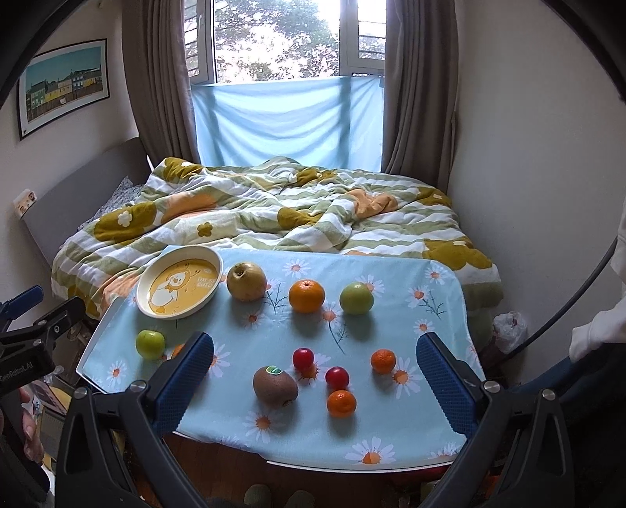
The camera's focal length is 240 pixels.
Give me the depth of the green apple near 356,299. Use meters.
0.368 meters.
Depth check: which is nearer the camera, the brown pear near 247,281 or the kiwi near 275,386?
The kiwi.
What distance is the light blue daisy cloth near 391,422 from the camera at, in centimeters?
25.7 centimeters.
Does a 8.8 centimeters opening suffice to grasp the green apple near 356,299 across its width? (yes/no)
Yes.
